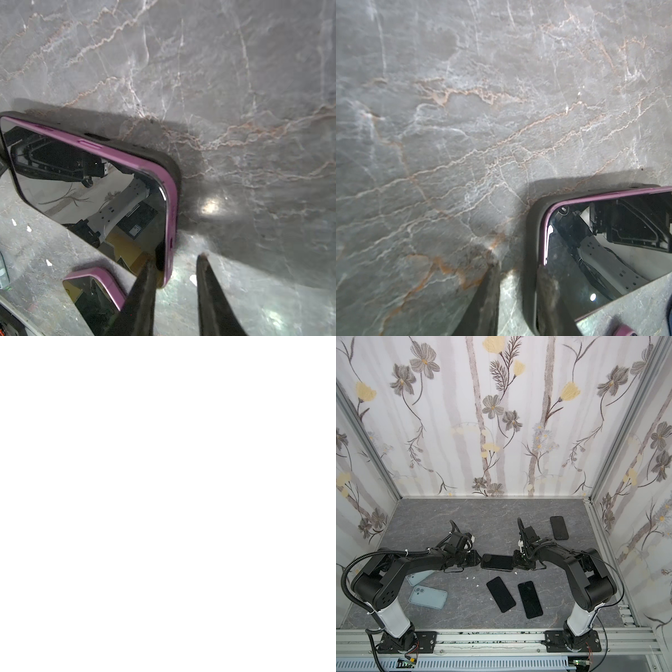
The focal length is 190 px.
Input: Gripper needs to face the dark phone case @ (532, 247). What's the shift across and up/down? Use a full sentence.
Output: Lining up the fingers on the dark phone case @ (532, 247) means moving them 1.0 cm to the right and 0.4 cm up.
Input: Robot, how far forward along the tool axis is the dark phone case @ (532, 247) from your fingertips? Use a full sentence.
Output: The forward distance from the fingertips along the gripper's pointing direction to the dark phone case @ (532, 247) is 1.2 cm.
